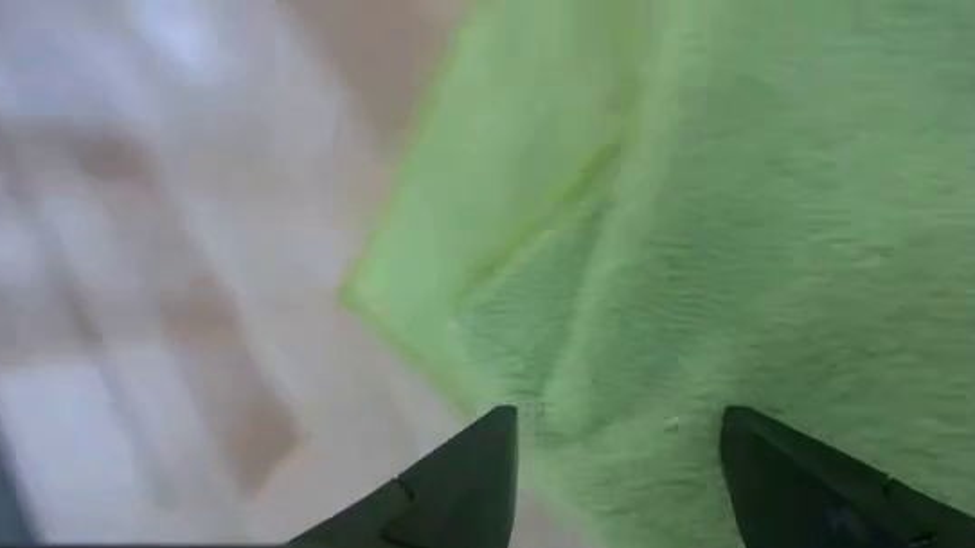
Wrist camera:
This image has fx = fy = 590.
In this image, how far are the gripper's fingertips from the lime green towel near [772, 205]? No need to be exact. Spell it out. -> five centimetres
